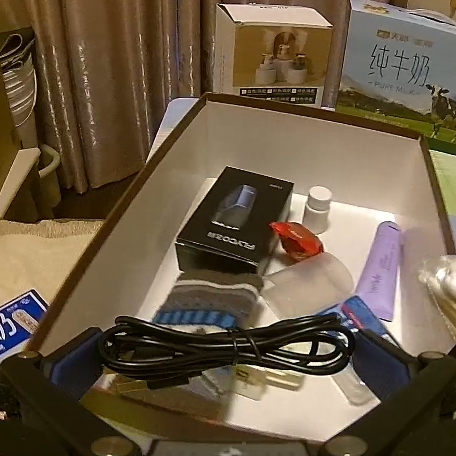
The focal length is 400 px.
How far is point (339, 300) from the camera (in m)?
0.326
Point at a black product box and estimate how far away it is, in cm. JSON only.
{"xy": [236, 221], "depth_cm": 36.4}
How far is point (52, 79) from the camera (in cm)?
129.3
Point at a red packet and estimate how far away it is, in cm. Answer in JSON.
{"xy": [297, 237], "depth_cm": 35.4}
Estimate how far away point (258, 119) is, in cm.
41.7
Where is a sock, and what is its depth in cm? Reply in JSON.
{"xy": [209, 300], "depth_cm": 30.1}
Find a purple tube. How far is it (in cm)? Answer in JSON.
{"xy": [380, 269], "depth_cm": 36.3}
